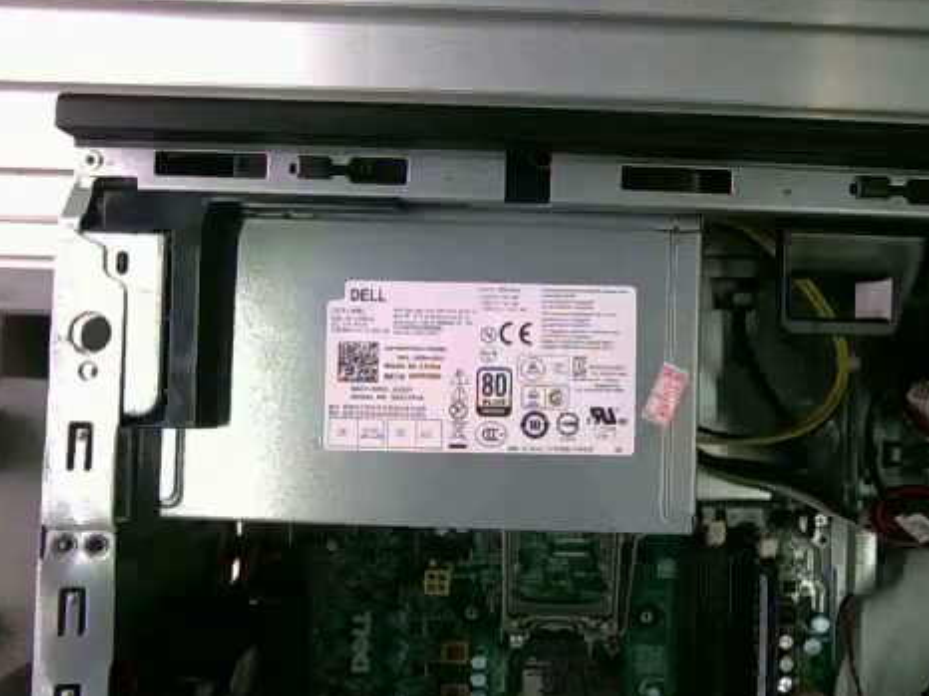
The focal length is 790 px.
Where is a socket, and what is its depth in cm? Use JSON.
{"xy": [557, 583], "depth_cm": 33.8}
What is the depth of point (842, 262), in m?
0.204
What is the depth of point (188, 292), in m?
0.186
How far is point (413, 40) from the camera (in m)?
0.360
